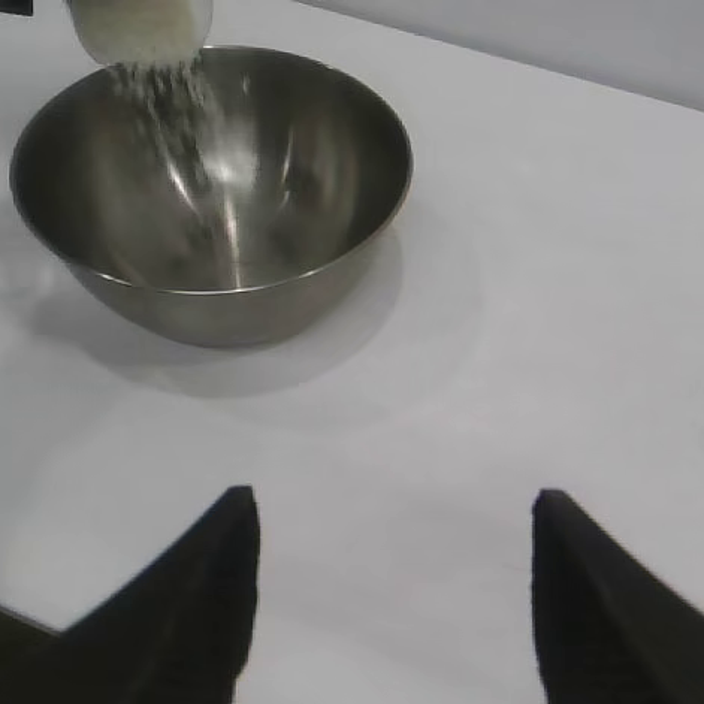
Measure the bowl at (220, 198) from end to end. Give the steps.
Physical size ≈ 20.6 cm
Edges: (57, 96), (365, 268)
Apparent size = √((365 - 57)² + (268 - 96)²) = 353 px
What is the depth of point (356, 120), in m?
0.48
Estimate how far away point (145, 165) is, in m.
0.49
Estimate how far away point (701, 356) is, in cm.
46.0
